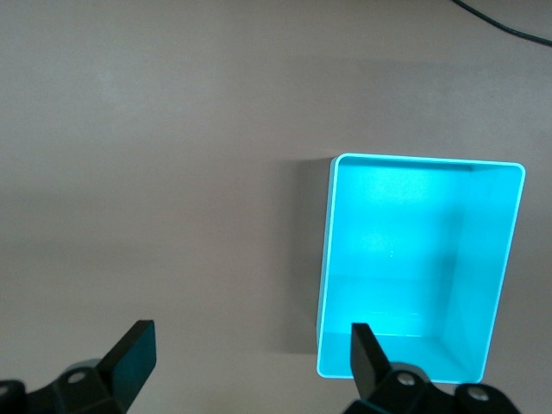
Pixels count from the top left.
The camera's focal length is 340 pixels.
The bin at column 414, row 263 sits 52.1cm from the camera.
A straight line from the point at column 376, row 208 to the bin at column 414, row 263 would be 10.9cm long.
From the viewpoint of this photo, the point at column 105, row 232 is 51.3cm away.
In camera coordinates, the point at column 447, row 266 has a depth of 52.1cm.
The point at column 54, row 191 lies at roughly 50.1cm from the camera.
